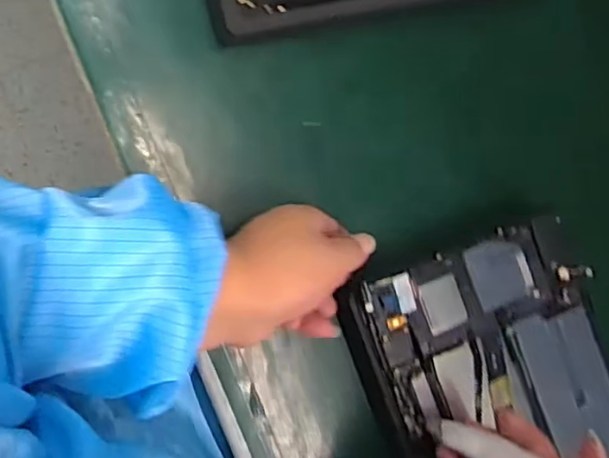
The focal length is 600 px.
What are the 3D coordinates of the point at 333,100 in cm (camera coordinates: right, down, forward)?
(1.7, -8.8, 41.8)

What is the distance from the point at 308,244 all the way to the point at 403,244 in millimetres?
82

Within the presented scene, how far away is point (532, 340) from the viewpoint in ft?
1.419

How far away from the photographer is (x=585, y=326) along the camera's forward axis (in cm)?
44.5

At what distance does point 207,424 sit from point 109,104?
22.4cm

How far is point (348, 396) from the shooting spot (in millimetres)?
410

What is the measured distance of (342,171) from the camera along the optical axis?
1.361 feet

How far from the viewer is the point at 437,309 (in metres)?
0.409

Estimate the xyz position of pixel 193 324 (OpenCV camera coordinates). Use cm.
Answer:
(-5.2, 4.3, 27.3)

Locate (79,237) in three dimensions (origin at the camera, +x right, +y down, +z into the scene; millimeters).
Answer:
(-98, 4, 248)

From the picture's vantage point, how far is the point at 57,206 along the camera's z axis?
252mm

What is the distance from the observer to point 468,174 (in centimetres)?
44.4

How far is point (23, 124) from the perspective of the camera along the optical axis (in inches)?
39.28

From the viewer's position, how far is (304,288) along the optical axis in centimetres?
34.7

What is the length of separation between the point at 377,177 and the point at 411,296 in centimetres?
8.1

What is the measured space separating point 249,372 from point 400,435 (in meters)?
0.099

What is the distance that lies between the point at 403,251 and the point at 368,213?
3.1 centimetres

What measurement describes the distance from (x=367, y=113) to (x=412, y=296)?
126 mm
